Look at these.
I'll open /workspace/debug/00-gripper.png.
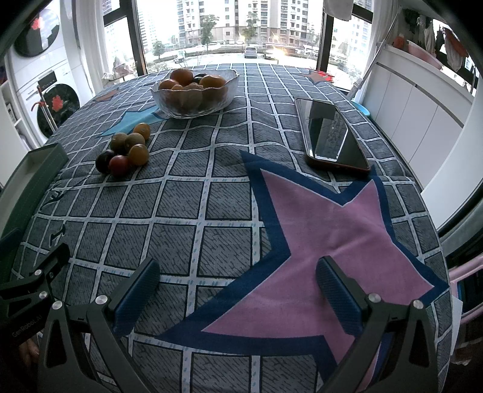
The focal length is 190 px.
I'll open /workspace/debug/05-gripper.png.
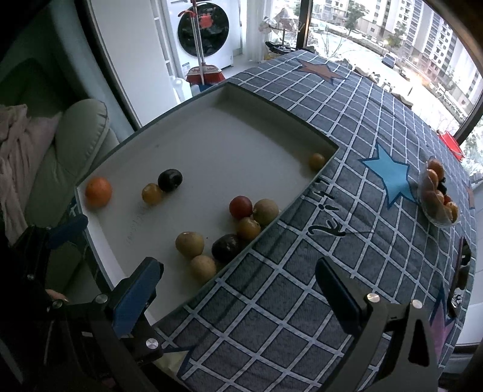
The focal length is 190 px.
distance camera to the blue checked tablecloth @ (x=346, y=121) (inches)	10.4
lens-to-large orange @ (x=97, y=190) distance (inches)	7.0
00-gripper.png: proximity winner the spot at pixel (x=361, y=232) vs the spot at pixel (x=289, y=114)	spot at pixel (x=361, y=232)
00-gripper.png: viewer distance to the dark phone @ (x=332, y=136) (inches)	7.3
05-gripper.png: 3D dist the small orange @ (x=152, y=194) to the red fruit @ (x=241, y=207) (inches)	3.8
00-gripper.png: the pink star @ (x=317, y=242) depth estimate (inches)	4.7
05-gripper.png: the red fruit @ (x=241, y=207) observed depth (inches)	6.9
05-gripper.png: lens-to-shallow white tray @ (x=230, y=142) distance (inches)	9.3
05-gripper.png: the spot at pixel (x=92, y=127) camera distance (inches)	16.0
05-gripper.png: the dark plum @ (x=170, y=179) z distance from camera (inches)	7.4
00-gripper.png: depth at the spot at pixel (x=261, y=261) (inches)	4.5
